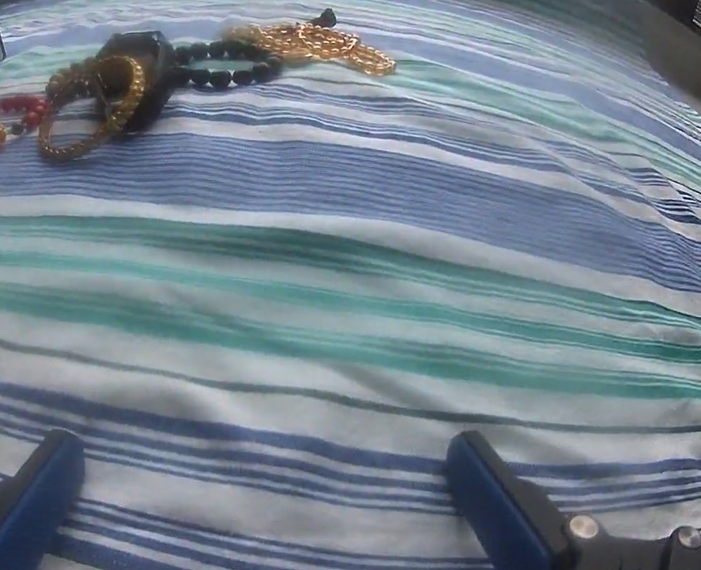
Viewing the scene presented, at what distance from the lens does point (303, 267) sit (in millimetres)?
148

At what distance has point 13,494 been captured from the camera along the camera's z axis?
0.06m

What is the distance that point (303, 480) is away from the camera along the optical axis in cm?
10.4

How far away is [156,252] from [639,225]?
24.1 centimetres

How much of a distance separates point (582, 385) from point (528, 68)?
29.1 centimetres

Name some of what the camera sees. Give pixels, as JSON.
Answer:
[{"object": "black bead bracelet", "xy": [229, 65]}, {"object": "gold chain", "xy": [321, 44]}, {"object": "black band", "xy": [161, 73]}, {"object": "gold woven bangle", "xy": [89, 112]}]

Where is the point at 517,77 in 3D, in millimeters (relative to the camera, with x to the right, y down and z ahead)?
(137, -159, 303)

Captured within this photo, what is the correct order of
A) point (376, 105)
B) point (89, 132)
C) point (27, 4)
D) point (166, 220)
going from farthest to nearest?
1. point (27, 4)
2. point (376, 105)
3. point (89, 132)
4. point (166, 220)

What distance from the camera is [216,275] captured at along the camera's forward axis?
5.48 inches

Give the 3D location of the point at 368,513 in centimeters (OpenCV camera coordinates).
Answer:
(0.7, 5.7, 10.1)

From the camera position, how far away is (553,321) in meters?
0.15

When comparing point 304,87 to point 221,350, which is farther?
point 304,87

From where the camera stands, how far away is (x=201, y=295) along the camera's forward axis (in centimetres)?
13.3

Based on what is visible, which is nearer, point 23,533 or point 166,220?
point 23,533

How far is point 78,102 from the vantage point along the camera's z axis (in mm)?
207

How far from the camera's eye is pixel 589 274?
173 millimetres

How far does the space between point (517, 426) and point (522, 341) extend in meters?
0.03

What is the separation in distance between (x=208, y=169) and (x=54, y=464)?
0.440ft
